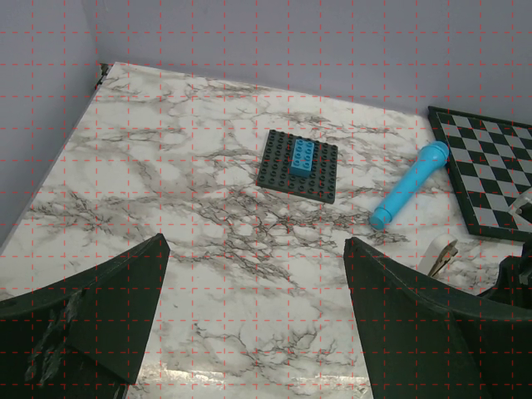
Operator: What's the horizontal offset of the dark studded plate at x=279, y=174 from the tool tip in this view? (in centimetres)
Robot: right by 2.4
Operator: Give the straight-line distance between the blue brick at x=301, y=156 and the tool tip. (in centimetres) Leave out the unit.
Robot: 39.8
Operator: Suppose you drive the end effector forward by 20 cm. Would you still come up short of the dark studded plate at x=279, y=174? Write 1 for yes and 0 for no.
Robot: 1
